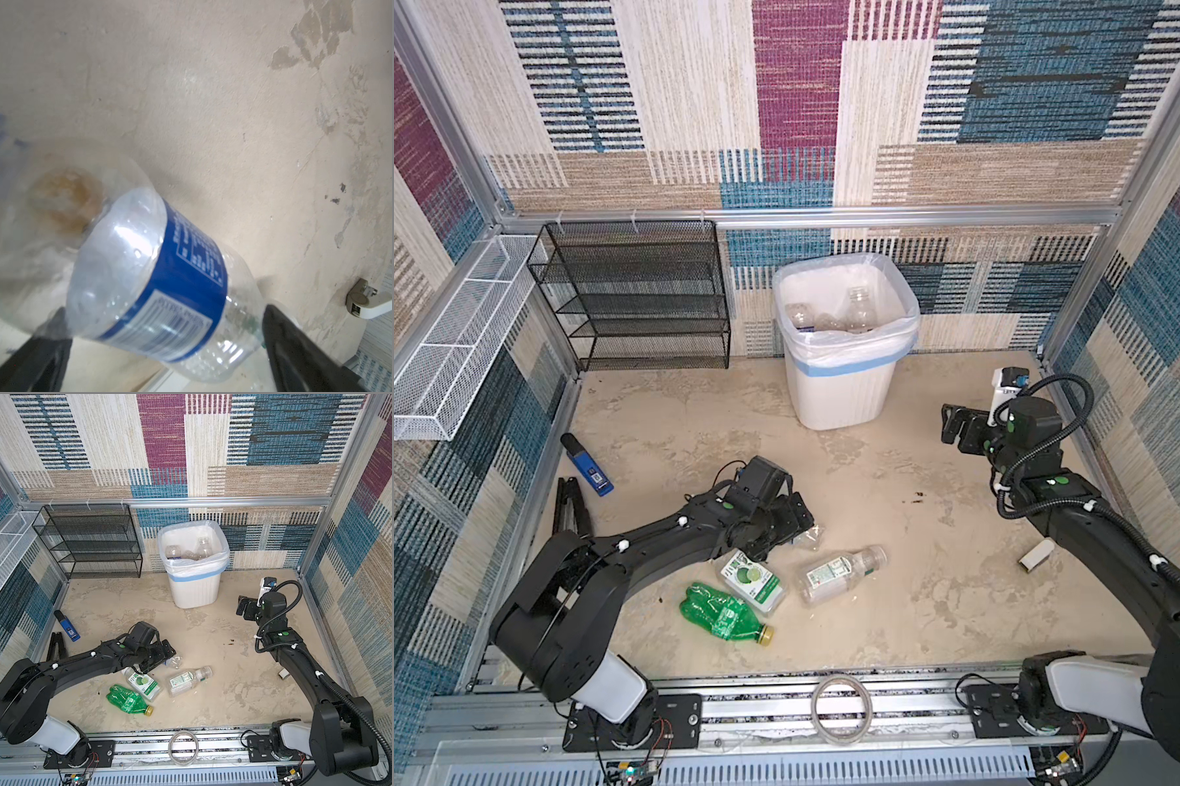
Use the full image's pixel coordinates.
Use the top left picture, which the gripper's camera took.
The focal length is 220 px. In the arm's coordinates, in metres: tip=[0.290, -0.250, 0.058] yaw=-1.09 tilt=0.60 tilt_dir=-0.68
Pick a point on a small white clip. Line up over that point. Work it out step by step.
Small white clip: at (372, 303)
Spot straight below the gripper: (127, 266)
Gap right in the picture: about 0.383 m
Gap up in the picture: about -0.172 m
Picture right, in the arm's axes = (cos(yaw), sin(yaw)) = (cos(-1.09), sin(-1.09)) = (0.462, -0.887)
Picture up, in the arm's axes = (-sin(yaw), cos(yaw)) = (0.887, 0.462)
Move = gap right * picture right + gap up * picture up = 0.383 * (0.462, -0.887) + (-0.172) * (0.887, 0.462) = (0.024, -0.419) m
Target = tip + move = (0.290, -0.250) + (0.024, -0.419) = (0.314, -0.669) m
Length of the move = sqrt(0.024^2 + (-0.419)^2) = 0.420 m
Lined up to begin with (within 0.02 m)? 0.420 >= 0.02, so no
